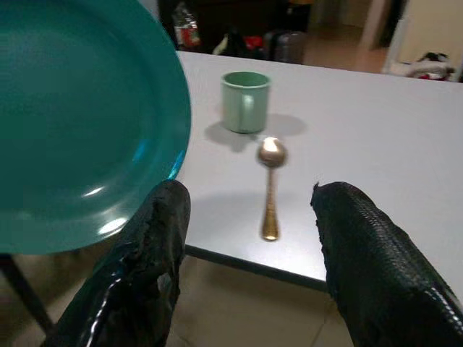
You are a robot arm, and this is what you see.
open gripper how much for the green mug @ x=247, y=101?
About 7.3cm

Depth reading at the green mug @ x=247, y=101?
About 43.7cm

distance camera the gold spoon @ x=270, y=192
About 35.5cm

